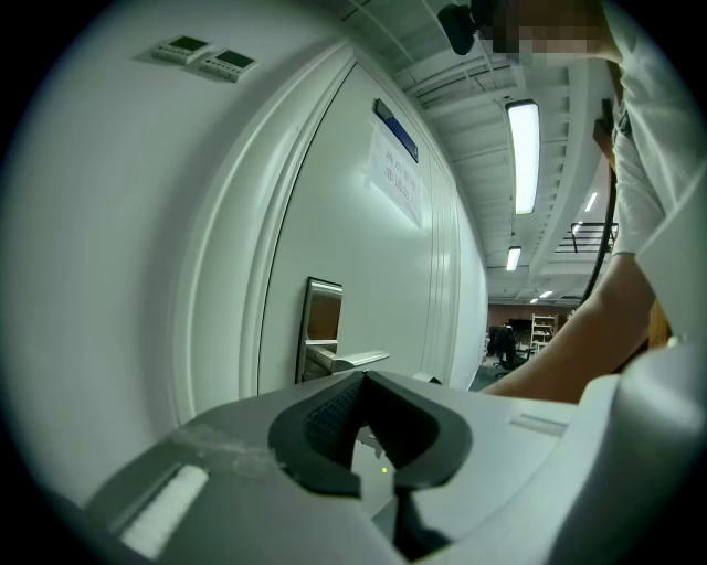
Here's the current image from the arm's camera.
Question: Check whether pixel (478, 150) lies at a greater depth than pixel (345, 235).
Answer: yes

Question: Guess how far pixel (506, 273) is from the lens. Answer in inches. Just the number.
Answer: 114.4

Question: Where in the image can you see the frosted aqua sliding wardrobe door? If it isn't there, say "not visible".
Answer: not visible

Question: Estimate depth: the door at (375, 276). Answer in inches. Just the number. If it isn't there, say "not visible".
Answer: 15.0

